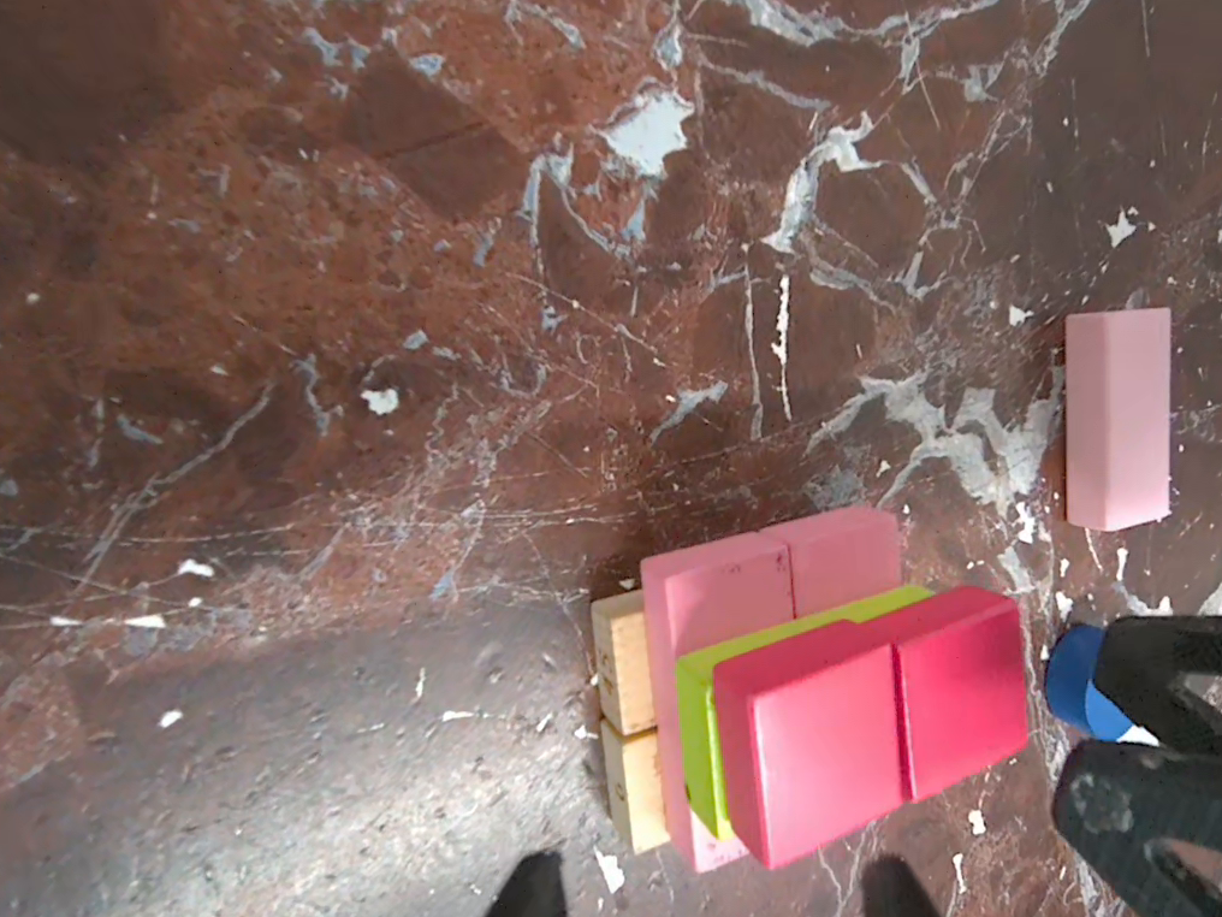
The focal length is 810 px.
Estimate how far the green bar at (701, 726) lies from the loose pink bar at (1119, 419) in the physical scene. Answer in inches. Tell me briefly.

Around 6.2 inches.

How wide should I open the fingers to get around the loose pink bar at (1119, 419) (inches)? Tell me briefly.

About 1.3 inches, judging by the image.

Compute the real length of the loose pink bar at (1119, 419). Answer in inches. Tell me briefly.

About 2.4 inches.

